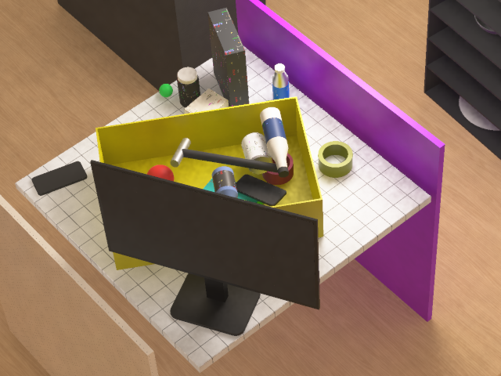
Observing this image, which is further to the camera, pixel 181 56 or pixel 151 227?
pixel 181 56

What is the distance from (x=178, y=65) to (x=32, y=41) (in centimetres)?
77.8

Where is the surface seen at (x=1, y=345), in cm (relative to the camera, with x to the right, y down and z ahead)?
(-82.0, 51.9, 479.1)

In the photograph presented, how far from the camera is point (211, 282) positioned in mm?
3992

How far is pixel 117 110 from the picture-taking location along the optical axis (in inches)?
213.95

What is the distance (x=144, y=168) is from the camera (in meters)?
4.384

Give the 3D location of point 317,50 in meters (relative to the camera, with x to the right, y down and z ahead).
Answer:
(0.200, -0.411, 4.365)

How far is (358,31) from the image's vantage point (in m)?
5.633

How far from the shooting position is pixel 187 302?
4.052 metres

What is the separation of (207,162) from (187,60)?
0.886 meters

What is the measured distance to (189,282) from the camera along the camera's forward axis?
4.096m

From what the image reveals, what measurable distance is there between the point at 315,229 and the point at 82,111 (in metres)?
2.024

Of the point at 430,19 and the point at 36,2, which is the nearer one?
the point at 430,19

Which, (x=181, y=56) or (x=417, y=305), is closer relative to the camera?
(x=417, y=305)

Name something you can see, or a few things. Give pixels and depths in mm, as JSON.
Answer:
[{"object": "hammer", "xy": [218, 158], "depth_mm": 4231}, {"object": "phone", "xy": [260, 190], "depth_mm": 4203}]

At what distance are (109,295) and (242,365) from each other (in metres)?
0.533

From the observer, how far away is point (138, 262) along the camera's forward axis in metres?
4.136

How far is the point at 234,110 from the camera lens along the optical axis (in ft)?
14.117
